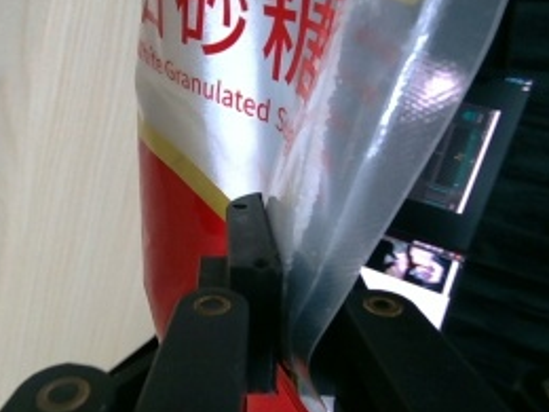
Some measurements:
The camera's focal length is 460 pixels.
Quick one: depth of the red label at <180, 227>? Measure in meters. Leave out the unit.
0.142
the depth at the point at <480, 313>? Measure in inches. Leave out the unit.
88.4
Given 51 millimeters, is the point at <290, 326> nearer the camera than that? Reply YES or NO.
NO
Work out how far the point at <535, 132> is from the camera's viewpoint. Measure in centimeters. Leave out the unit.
214.8
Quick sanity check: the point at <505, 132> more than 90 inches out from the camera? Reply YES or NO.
NO
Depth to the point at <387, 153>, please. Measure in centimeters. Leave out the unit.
7.0
